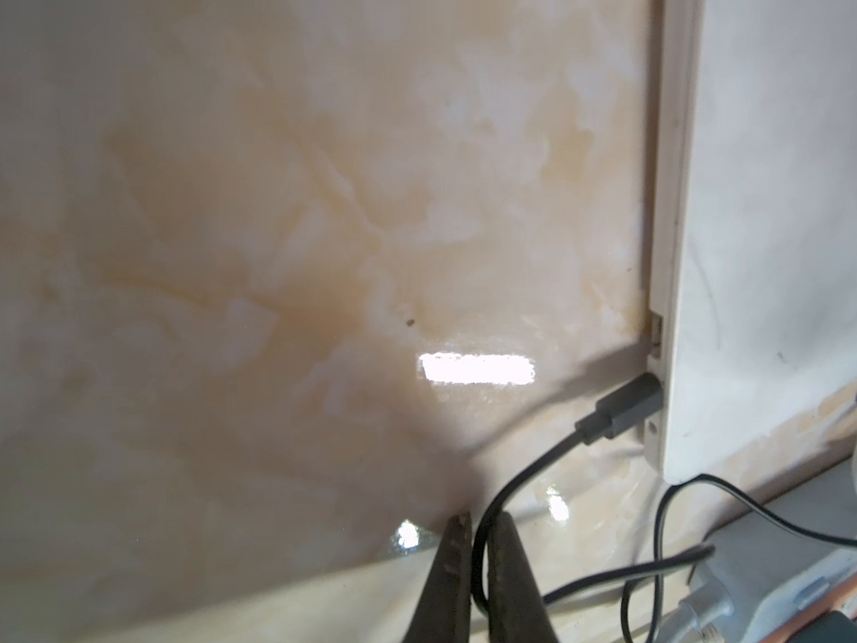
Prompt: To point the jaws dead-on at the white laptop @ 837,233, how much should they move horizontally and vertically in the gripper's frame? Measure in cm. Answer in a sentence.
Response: Correction is 8 cm to the right and 7 cm up.

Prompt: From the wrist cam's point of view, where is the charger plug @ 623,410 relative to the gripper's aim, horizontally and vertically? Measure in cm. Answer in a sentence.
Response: Go 3 cm to the right and 3 cm up.

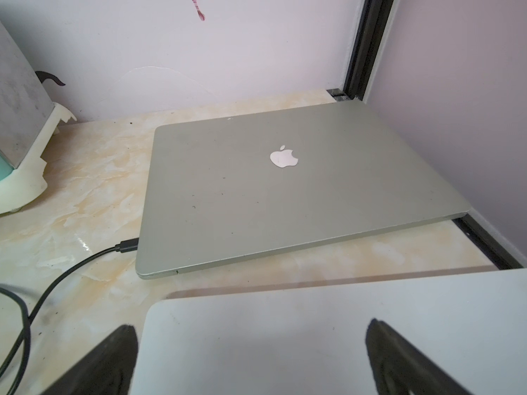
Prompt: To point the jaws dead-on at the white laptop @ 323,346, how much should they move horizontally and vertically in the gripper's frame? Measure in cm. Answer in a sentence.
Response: Correction is 5 cm to the right and 6 cm down.

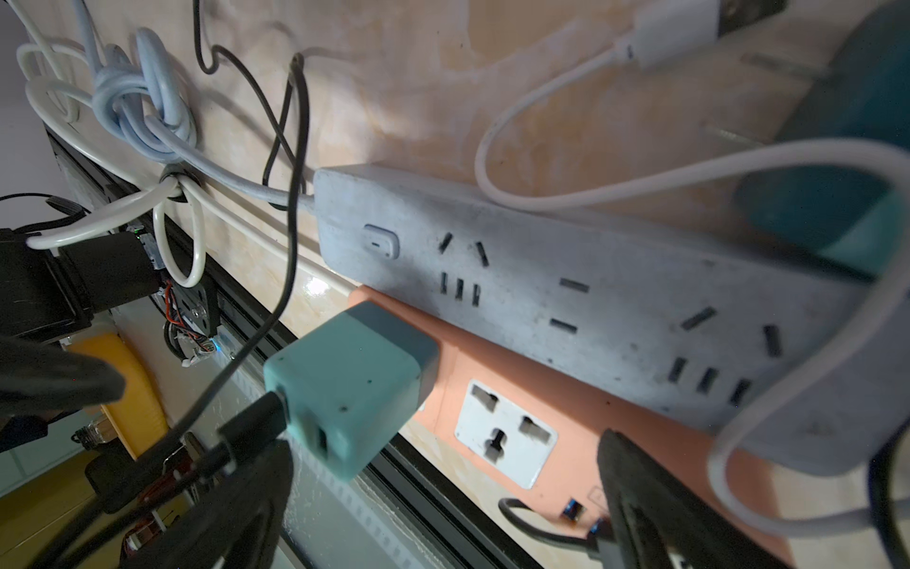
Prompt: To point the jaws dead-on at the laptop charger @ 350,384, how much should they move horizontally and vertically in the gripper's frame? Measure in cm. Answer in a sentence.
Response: Correction is 3 cm to the left and 1 cm up.

